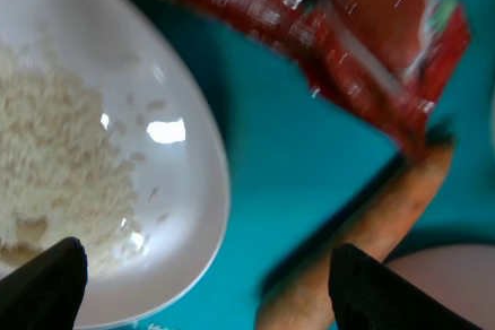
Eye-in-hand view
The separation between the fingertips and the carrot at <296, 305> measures 8 centimetres.
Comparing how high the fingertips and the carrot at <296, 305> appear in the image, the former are higher.
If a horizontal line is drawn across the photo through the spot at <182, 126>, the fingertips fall below it.
